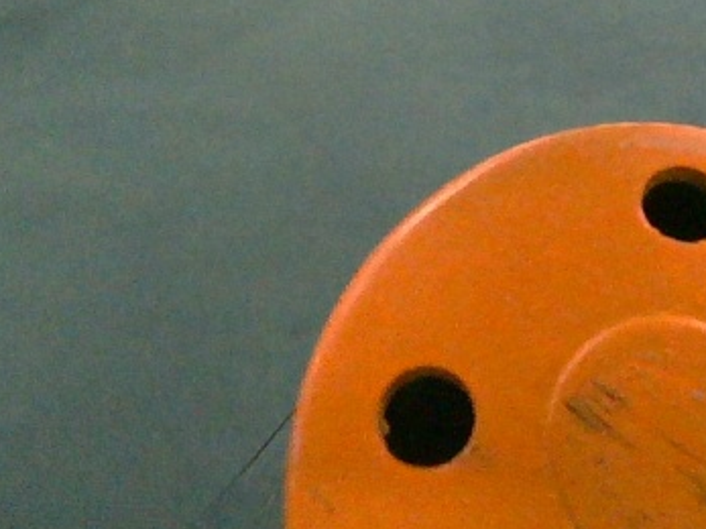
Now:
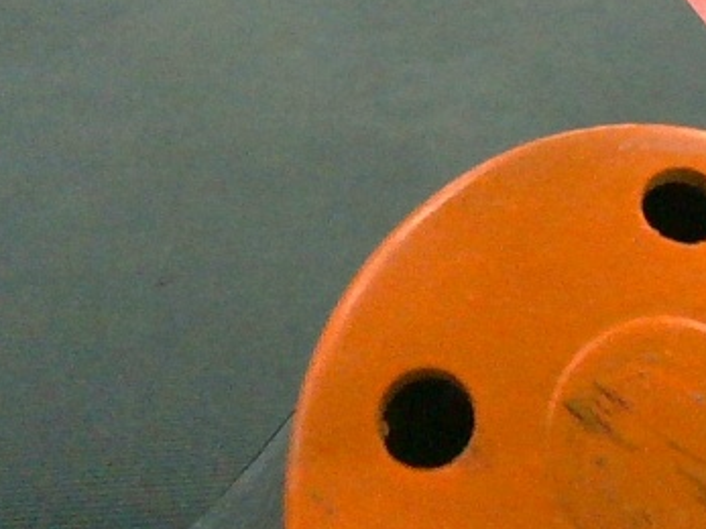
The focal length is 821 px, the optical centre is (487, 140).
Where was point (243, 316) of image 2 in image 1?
hidden
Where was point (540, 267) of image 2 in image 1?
moved
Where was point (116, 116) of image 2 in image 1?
[246, 137]
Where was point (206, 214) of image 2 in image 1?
[337, 251]
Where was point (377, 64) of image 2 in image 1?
[507, 93]
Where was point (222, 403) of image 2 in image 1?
hidden
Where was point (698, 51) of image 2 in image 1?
out of view
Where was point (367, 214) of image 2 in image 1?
hidden
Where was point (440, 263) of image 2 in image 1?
moved
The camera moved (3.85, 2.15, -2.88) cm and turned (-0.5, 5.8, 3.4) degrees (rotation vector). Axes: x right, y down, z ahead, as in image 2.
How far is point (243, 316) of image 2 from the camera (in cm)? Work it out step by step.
Same point in image 1: hidden, so can't triangulate
Depth: about 41.0 cm
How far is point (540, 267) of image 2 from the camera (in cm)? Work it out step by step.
Same point in image 1: it moved, so can't triangulate
Depth: about 7.8 cm
